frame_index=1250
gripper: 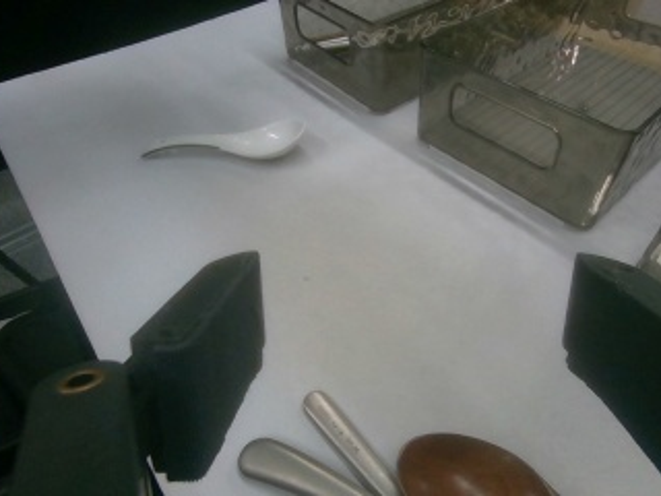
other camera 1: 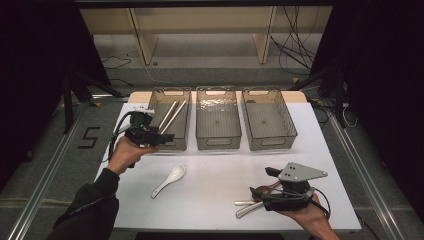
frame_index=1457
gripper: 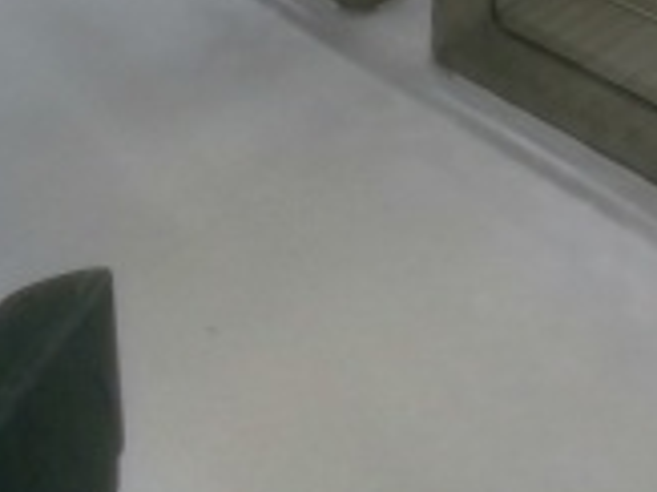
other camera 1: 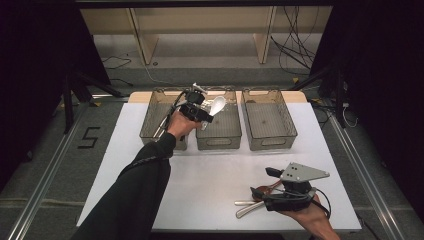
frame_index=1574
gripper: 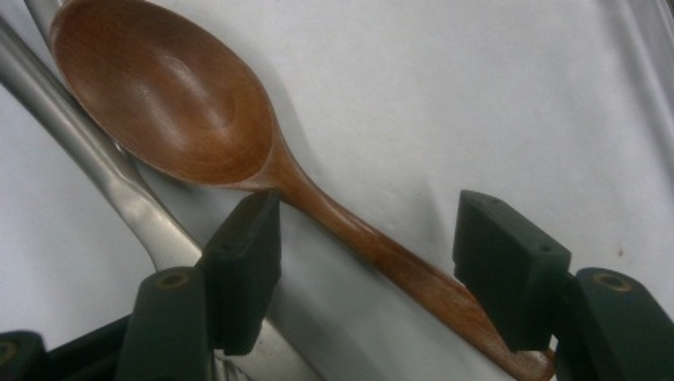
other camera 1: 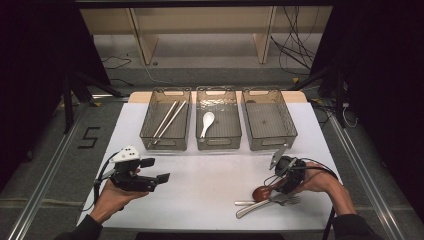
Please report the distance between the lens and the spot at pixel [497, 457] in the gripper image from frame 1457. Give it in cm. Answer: approx. 24.1 centimeters
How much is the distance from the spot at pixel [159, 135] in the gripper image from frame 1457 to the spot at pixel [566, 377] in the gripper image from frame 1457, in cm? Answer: approx. 18.0 centimeters
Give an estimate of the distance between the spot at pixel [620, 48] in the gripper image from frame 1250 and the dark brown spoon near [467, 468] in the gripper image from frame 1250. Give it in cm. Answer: approx. 43.3 centimeters
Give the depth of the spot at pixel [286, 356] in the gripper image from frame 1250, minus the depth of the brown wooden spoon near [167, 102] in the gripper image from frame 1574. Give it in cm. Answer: 15.7 centimeters
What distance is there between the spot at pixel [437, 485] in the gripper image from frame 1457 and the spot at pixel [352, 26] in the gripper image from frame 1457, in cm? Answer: approx. 21.9 centimeters
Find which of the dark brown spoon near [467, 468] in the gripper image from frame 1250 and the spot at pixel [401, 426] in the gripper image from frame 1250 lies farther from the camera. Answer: the spot at pixel [401, 426] in the gripper image from frame 1250
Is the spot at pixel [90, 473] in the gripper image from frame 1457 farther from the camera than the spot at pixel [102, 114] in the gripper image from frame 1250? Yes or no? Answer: no
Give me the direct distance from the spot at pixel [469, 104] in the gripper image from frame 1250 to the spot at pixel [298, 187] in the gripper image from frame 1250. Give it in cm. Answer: approx. 13.3 centimeters
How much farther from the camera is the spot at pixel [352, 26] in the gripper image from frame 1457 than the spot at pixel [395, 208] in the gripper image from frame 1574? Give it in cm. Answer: 26.4 centimeters
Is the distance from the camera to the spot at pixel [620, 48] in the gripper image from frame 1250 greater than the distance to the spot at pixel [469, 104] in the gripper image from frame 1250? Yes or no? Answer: yes
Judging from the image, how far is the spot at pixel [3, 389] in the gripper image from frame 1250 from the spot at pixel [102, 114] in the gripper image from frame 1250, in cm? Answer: approx. 24.2 centimeters
